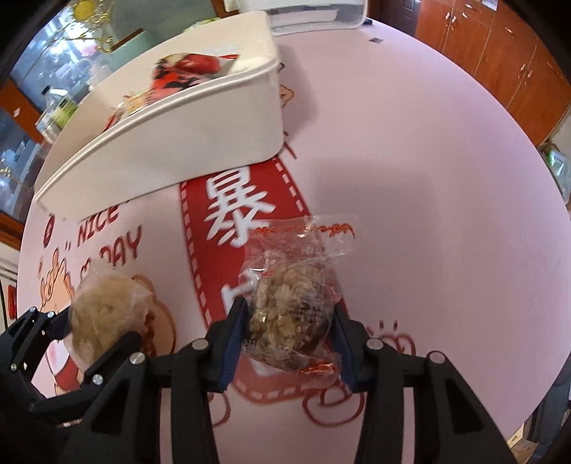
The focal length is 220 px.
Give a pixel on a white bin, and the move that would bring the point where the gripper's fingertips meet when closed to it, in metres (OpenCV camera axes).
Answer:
[171, 143], offset (-0.079, -0.106, -0.007)

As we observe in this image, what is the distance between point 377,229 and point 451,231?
0.07m

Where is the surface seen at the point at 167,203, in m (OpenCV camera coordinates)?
(-0.105, -0.038, 0.171)

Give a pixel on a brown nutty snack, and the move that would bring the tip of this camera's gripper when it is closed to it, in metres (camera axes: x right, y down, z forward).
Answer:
(289, 303), offset (0.000, -0.010, -0.032)

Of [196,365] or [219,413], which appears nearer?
[196,365]

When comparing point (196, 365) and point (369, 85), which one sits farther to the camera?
point (369, 85)

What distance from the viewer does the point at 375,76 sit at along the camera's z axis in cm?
19.9

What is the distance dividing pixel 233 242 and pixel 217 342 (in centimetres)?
8.3

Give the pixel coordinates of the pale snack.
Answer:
(104,307)

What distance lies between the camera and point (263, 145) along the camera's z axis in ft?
0.48

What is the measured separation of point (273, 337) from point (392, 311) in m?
0.08

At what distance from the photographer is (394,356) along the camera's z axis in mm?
67

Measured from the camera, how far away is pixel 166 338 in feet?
0.44

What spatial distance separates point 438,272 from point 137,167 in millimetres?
239

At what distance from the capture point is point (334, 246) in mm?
139

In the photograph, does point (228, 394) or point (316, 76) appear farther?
point (316, 76)

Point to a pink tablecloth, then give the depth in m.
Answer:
(410, 214), 0.141 m

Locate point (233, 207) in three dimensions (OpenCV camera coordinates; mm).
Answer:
(-39, -29, 160)

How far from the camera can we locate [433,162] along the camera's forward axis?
152 mm

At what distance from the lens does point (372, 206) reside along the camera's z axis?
0.481 feet

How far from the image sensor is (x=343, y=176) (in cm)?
15.7
